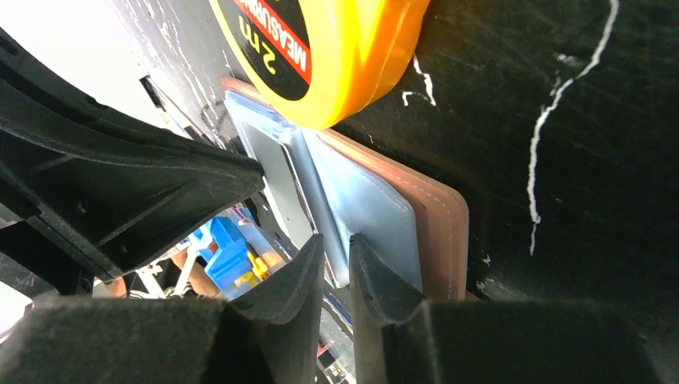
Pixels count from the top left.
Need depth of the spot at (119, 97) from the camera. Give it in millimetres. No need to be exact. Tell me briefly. About 621 mm from the camera.
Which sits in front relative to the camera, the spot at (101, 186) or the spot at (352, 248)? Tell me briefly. The spot at (352, 248), by the look of it.
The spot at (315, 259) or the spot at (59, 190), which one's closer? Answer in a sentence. The spot at (315, 259) is the nearer one.
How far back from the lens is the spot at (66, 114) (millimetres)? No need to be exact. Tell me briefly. 135 mm or so.
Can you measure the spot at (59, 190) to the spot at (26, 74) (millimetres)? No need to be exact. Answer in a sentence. The distance is about 43 mm.
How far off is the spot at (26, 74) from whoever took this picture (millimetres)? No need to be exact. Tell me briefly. Somewhere near 126 mm.
